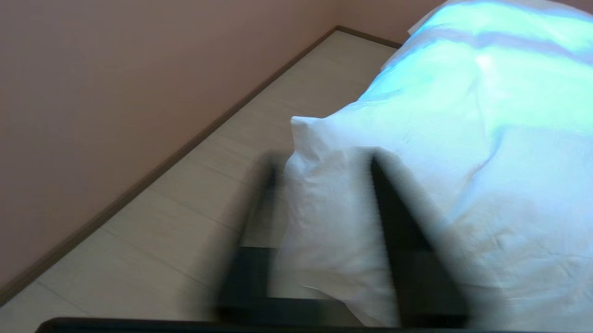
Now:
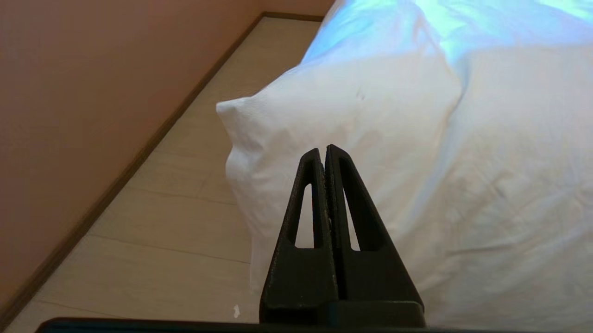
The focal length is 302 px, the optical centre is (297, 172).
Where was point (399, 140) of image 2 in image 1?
[427, 182]
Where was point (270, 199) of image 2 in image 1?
[314, 200]
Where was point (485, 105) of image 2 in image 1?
[506, 172]
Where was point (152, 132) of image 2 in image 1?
[216, 115]
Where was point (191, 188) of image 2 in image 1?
[238, 172]
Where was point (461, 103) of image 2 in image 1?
[486, 165]
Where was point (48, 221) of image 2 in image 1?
[125, 169]
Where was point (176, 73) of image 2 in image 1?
[249, 68]
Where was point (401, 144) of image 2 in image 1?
[428, 186]
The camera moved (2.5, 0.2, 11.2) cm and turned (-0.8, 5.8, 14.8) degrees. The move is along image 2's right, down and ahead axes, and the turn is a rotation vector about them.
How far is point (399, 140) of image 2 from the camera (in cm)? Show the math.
In image 1: (427, 182)
Lens distortion: small
Corrected for the turn = (427, 182) rotated by (0.8, -5.8, -14.8) degrees = (390, 149)
Shift in x = 390 − 399 = -9 px, too small to triangulate
Depth ≈ 37.9 cm
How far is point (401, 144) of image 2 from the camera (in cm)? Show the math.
In image 1: (428, 186)
Lens distortion: small
Corrected for the turn = (428, 186) rotated by (0.8, -5.8, -14.8) degrees = (392, 153)
Shift in x = 392 − 401 = -9 px, too small to triangulate
Depth ≈ 37.9 cm
